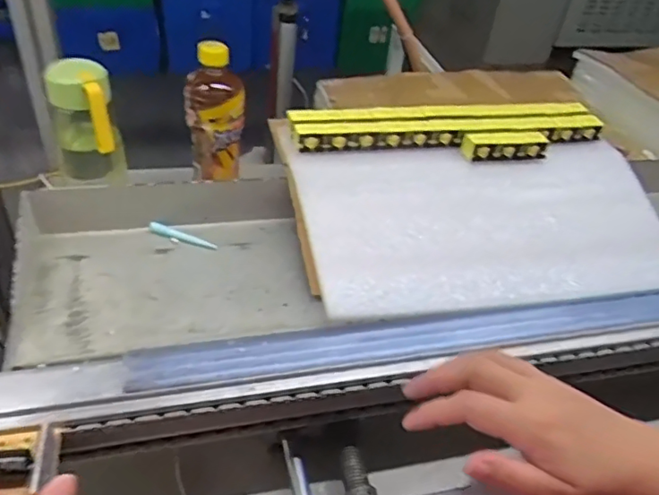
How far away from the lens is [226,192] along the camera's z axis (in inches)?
21.48

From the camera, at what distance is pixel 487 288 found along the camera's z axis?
19.82 inches

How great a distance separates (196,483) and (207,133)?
40.2 cm

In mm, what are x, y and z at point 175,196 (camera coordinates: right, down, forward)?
(-145, -48, 533)

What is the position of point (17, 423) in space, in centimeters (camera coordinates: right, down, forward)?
(-20.8, 11.7, 37.9)

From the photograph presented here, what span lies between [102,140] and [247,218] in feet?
0.707

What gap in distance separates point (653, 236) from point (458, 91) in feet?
1.082

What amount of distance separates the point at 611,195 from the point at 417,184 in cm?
21.8

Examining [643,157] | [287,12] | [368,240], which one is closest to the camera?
[368,240]

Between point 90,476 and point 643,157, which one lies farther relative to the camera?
point 643,157

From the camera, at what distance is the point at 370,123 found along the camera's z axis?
0.598m

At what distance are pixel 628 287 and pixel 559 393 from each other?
224 mm

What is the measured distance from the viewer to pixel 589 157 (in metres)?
0.626

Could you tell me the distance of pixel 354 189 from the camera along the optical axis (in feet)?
1.770

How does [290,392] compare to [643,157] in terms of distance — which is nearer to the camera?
[290,392]

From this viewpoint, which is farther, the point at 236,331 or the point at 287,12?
the point at 287,12

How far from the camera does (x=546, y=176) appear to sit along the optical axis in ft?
1.941

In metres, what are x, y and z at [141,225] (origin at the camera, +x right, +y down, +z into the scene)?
(-0.180, -0.021, 0.545)

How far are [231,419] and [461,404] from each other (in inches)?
6.84

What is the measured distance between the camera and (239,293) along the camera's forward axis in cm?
49.4

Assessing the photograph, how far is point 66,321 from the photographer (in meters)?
0.444

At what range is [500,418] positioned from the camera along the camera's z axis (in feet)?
1.123

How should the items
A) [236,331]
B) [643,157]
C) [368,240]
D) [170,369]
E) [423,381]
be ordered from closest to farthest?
1. [423,381]
2. [170,369]
3. [236,331]
4. [368,240]
5. [643,157]
